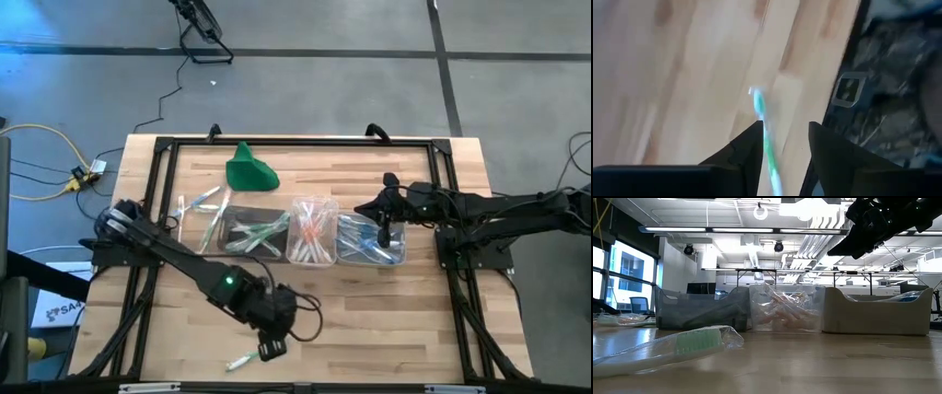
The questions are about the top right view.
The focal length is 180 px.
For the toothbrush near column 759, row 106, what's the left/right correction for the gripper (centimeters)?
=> Probably 2.5 cm to the left.
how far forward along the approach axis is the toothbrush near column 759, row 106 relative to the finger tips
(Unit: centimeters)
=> Around 13.9 cm forward.
